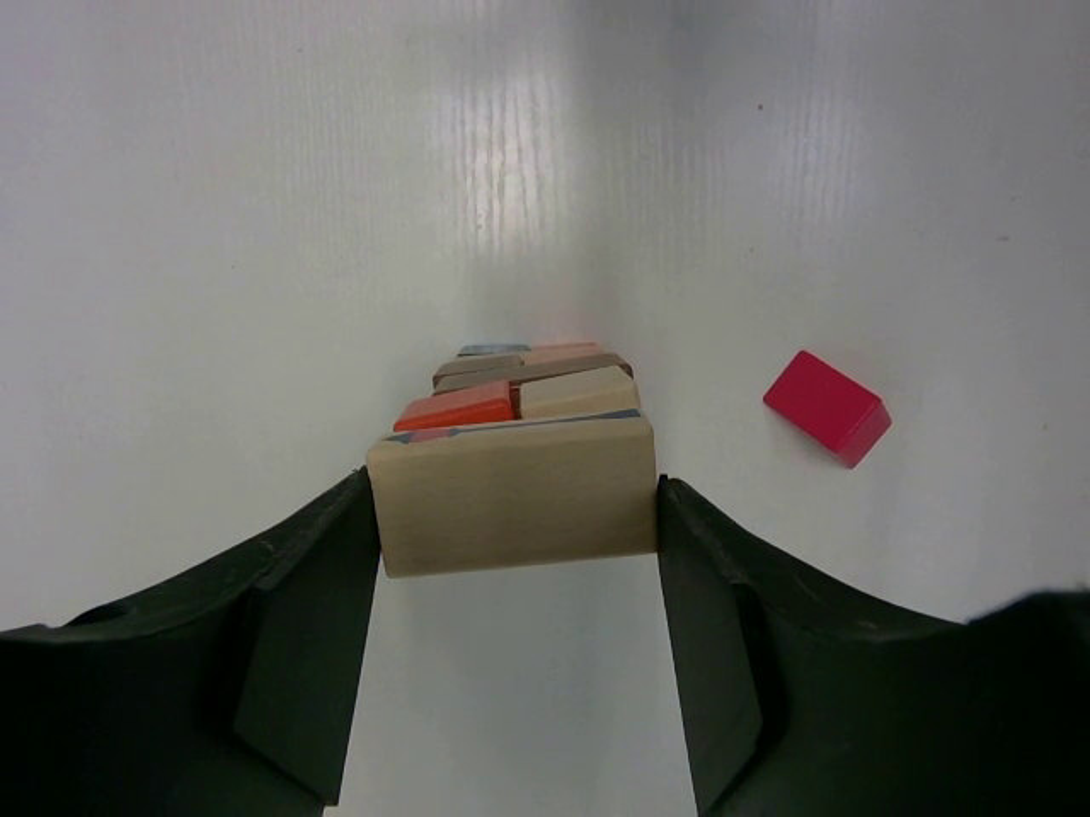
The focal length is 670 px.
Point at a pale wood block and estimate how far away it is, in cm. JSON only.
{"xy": [523, 492], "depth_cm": 13.7}
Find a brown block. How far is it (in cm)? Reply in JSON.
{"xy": [532, 375], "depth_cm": 20.0}
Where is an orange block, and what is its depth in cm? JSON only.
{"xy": [479, 404], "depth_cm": 16.8}
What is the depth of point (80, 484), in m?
0.30
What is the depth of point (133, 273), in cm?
28.3
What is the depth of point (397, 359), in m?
0.29
